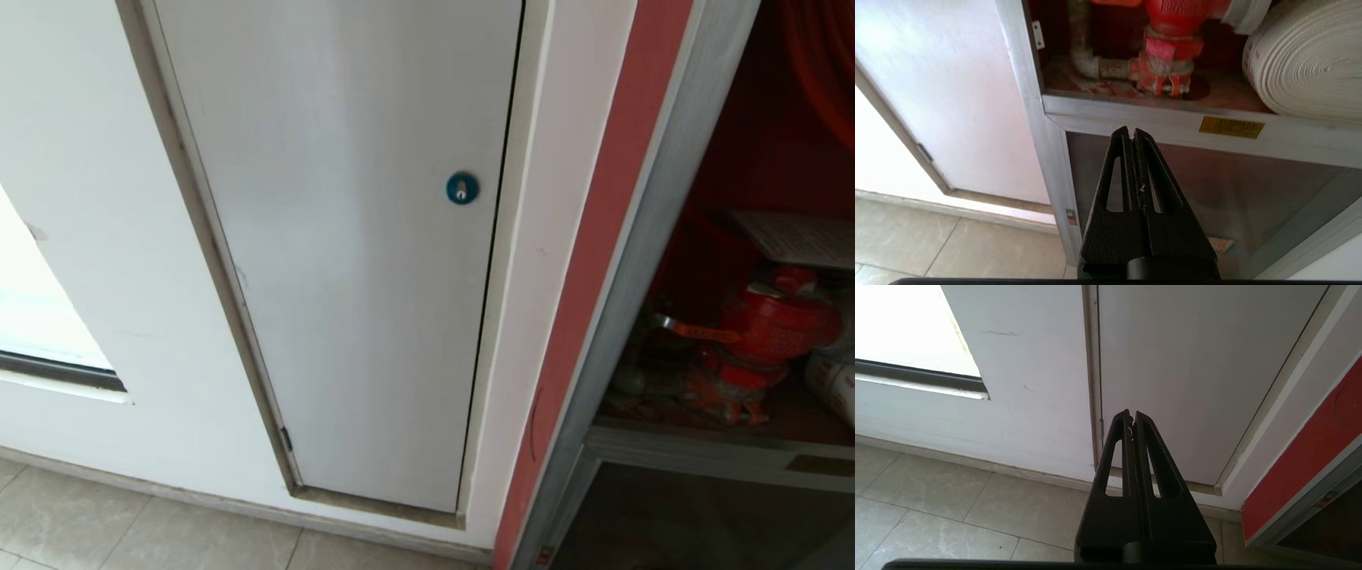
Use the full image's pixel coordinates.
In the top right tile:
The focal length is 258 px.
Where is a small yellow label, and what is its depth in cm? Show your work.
Location: (1231, 126)
Edges: (1201, 123), (1261, 131)
Apparent size = √((1261 − 1201)² + (131 − 123)²) = 61 px
Physical size ≈ 9.0 cm
Depth = focal length × physical size / apparent size = 258 × 9.0 / 61 = 38.1 cm
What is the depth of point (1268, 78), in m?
0.365
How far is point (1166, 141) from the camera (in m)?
0.432
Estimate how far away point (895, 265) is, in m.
1.104
